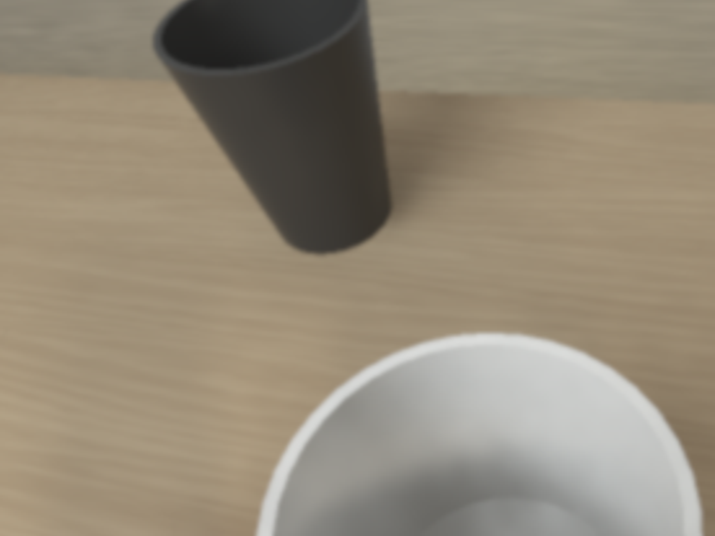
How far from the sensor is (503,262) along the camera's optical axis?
0.285 meters

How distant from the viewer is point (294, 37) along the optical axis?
12.27 inches

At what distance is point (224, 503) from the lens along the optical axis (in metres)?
0.238

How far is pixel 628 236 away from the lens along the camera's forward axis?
0.277 m

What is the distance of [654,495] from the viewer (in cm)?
13.4

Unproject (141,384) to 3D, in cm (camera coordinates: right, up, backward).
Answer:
(-8.4, -5.0, -28.8)

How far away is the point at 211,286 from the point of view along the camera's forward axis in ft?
1.049

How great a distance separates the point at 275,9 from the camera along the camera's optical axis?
30.5 cm

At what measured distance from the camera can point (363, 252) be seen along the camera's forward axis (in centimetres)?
31.1
